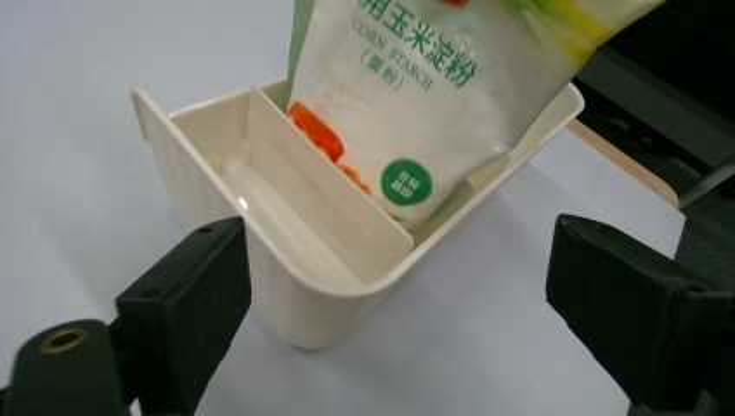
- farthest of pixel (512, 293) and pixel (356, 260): pixel (512, 293)
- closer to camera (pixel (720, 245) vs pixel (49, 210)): pixel (49, 210)
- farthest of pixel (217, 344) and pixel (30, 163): pixel (30, 163)
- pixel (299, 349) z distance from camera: 19.2 centimeters
